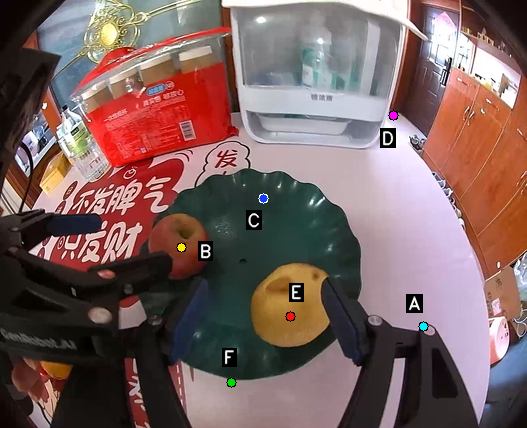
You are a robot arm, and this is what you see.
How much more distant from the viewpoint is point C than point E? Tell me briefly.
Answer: About 122 mm.
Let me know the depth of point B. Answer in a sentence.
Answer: That's 170 mm.
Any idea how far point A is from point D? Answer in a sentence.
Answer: It's about 2975 mm.
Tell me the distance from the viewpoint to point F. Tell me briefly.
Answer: About 149 mm.
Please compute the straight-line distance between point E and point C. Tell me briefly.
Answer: 158 mm or so.
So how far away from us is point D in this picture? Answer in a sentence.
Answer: That's 1988 mm.
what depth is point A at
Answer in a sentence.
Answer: I'd say 62 mm.
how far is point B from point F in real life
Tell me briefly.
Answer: Around 140 mm, point to point.
